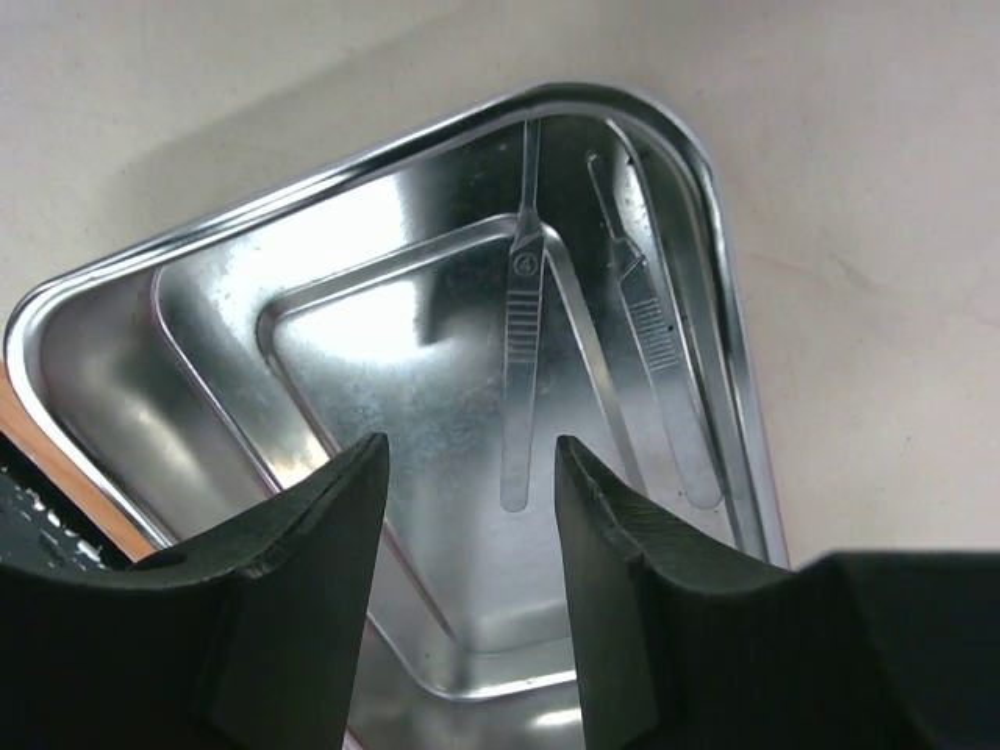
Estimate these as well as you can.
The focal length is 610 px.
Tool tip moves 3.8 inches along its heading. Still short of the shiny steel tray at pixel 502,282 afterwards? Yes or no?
No.
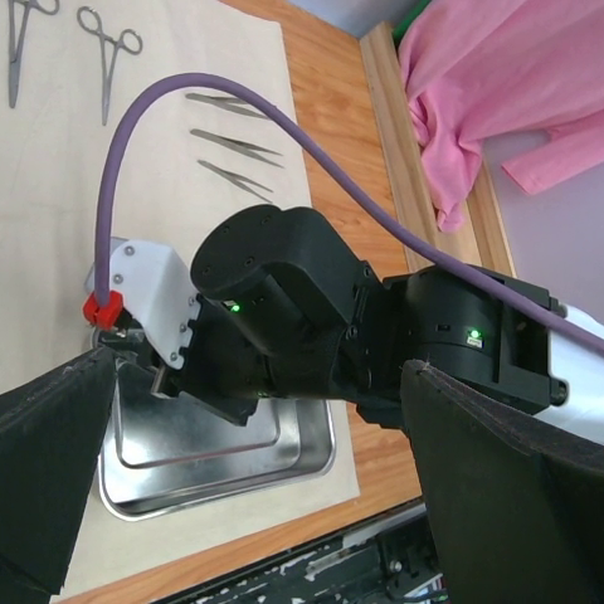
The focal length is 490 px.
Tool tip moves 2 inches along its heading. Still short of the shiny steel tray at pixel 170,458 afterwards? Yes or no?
Yes.
